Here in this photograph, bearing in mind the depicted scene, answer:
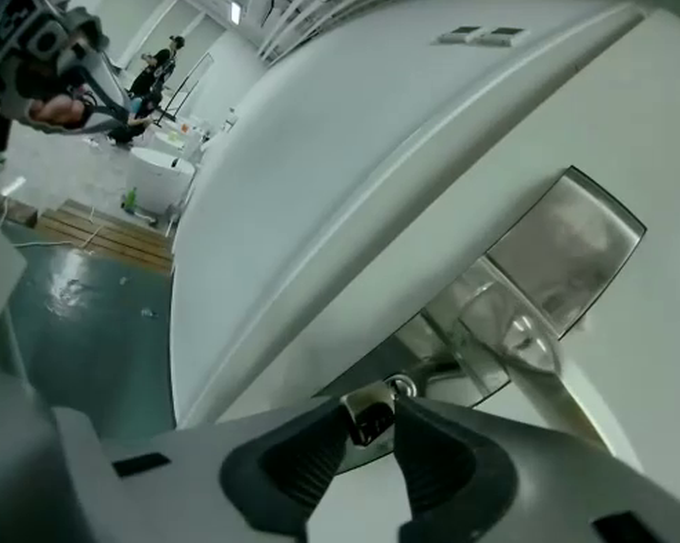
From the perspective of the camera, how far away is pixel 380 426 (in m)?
0.092

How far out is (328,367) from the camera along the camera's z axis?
17.7 centimetres

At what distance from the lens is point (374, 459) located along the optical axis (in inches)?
4.88

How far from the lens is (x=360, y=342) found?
16.6 centimetres

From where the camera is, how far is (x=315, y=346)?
19.5 centimetres

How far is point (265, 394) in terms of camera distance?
22.0cm

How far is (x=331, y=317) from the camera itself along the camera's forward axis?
0.633ft

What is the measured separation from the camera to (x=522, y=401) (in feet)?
0.271
